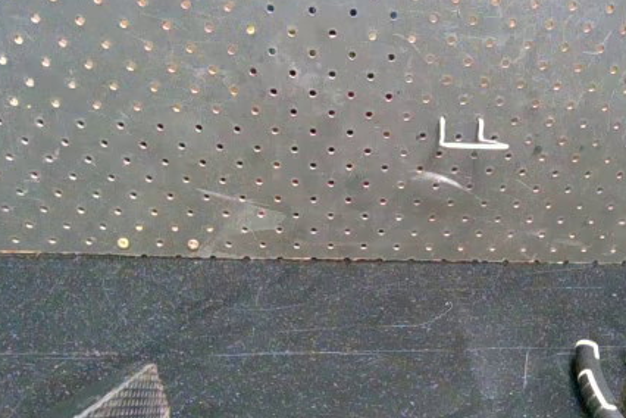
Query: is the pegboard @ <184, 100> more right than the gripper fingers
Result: No.
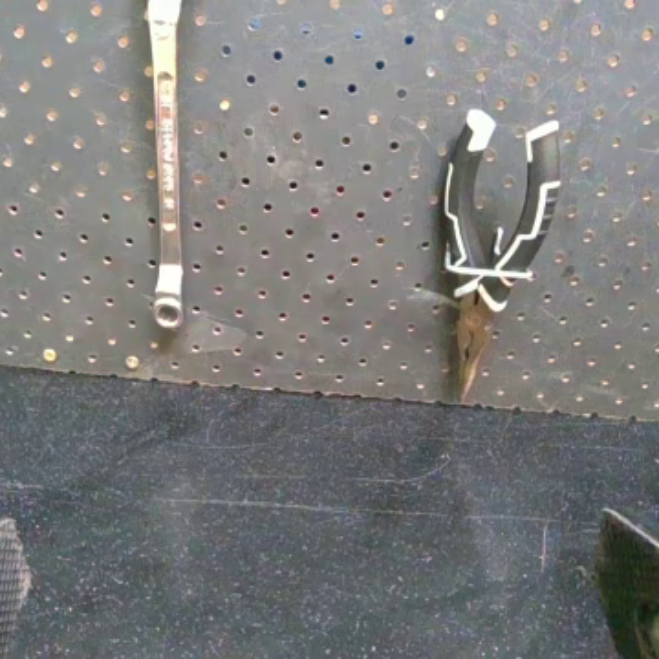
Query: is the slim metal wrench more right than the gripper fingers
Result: No.
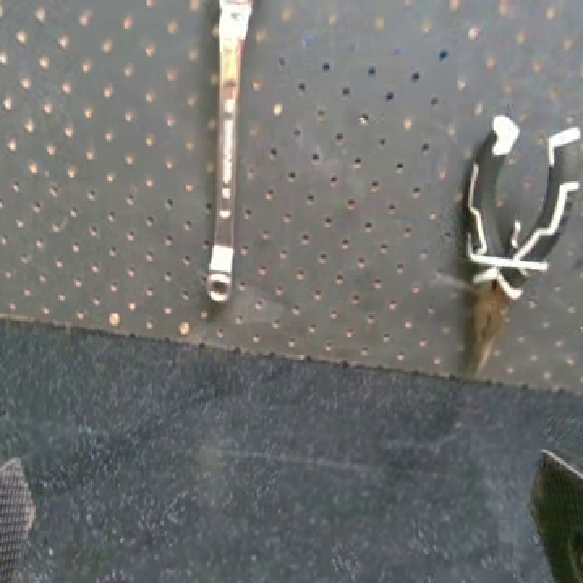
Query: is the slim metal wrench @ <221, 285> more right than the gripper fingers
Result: No.
